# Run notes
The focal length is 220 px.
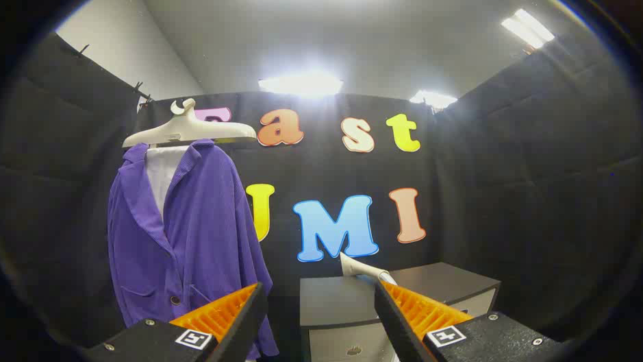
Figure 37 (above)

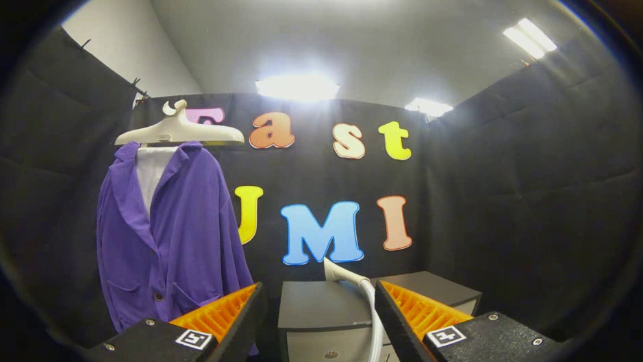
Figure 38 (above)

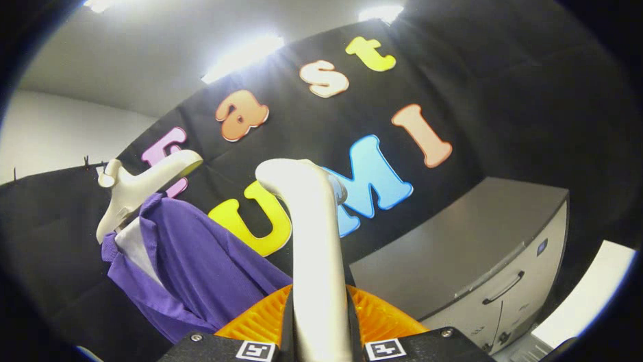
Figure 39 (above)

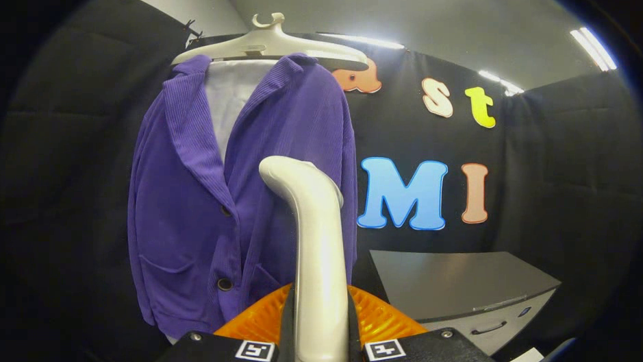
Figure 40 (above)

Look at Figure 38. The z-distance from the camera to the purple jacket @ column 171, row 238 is 357 mm.
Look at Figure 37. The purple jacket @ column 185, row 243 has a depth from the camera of 363 mm.
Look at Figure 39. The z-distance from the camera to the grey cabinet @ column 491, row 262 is 300 mm.
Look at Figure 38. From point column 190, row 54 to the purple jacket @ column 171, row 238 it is 3027 mm.
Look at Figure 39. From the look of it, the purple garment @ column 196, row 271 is 299 mm from the camera.
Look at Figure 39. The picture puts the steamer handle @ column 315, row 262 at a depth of 115 mm.
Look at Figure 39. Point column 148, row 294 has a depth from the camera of 277 mm.
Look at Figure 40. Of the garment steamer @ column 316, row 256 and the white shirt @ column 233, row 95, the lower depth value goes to the garment steamer.
